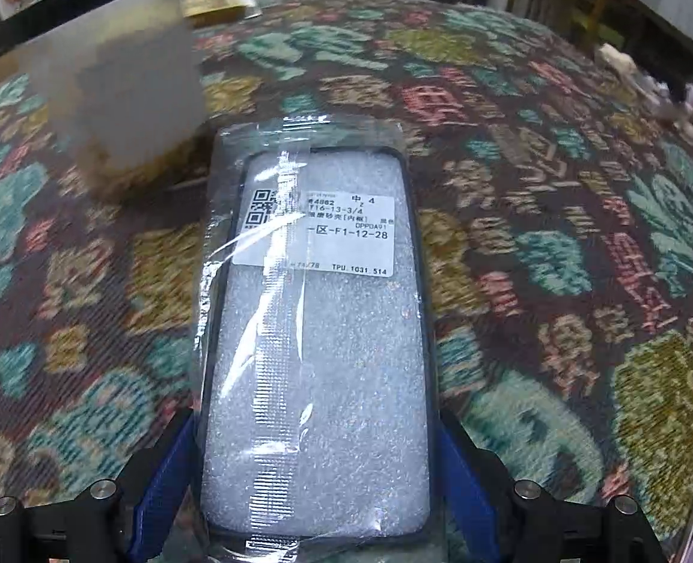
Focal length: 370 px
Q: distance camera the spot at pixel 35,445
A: 0.096 m
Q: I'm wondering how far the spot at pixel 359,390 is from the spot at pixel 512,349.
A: 0.069 m
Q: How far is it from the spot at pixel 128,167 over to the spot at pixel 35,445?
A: 0.134 m
